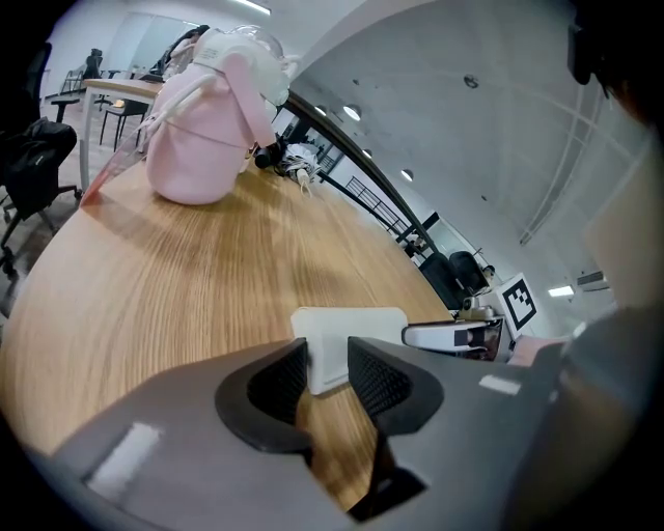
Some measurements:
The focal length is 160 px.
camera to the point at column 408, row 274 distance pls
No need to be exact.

561 mm

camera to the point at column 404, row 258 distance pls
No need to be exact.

755 mm

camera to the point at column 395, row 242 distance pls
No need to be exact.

990 mm

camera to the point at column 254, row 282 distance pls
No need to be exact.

126 mm

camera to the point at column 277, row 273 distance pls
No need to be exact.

151 mm

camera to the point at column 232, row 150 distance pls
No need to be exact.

106 mm

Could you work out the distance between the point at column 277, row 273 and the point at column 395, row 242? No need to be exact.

998 mm

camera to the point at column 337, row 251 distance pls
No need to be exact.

278 mm

